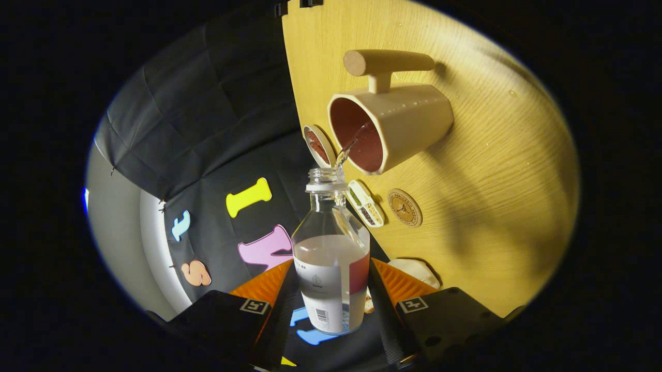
Query: Is distance camera to pixel x=331, y=108 smaller than 5 cm?
A: Yes B: No
Result: B
Query: does the camera sit more than 44 cm from pixel x=273, y=111
A: No B: Yes
Result: B
Query: Is pixel x=399, y=307 or is pixel x=423, y=157 the farther one from the camera?
A: pixel x=423, y=157 B: pixel x=399, y=307
Result: A
Query: Estimate the camera's range to pixel x=260, y=292.
A: 8.2 cm B: 16.8 cm
Result: A
